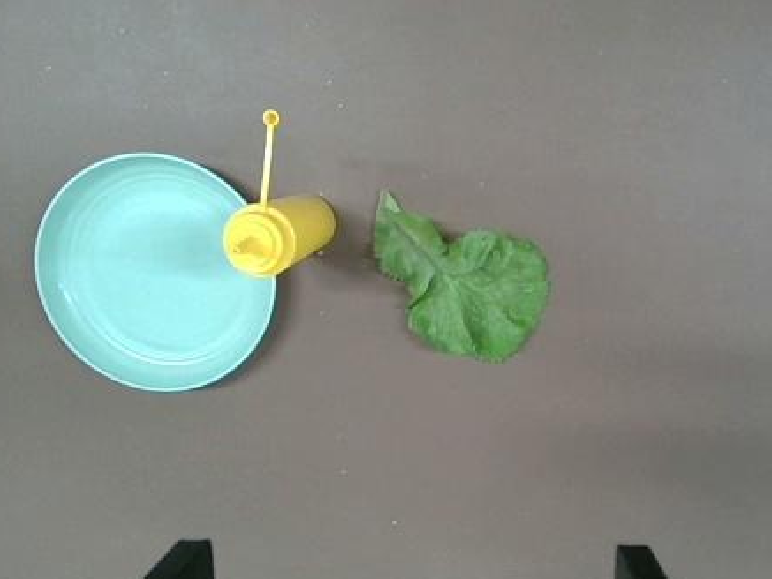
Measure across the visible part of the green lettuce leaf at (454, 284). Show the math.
Actual span ≈ 14.5 cm
Edges: (377, 258), (539, 314)
Span in the image = √((539 − 377)² + (314 − 258)²) = 171 px
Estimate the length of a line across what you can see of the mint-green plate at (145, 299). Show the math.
Actual span ≈ 19.7 cm
Edges: (106, 161), (196, 385)
Span in the image = √((196 − 106)² + (385 − 161)²) = 241 px
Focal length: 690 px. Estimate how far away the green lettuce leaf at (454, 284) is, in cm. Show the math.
Distance from the camera = focal length × actual span ÷ span in the image = 690 × 14.5 ÷ 171 = 58.5 cm
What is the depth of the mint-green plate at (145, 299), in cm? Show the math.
Distance from the camera = focal length × actual span ÷ span in the image = 690 × 19.7 ÷ 241 = 56.4 cm
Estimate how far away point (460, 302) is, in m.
0.576
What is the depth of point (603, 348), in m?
0.595
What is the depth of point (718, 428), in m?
0.609
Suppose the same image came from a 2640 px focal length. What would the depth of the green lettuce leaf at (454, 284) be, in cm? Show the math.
Distance from the camera = focal length × actual span ÷ span in the image = 2640 × 14.5 ÷ 171 = 223.9 cm
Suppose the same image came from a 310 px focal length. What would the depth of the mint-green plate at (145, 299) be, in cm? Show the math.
Distance from the camera = focal length × actual span ÷ span in the image = 310 × 19.7 ÷ 241 = 25.3 cm
